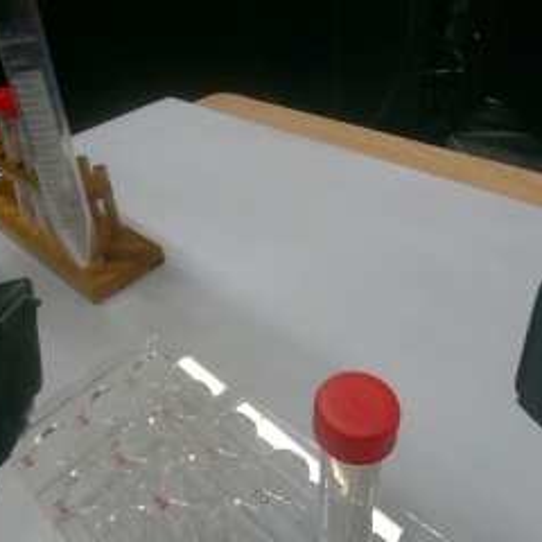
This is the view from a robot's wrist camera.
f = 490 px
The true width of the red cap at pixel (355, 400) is 2.0 cm.
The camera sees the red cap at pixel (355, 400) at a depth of 12.0 cm.
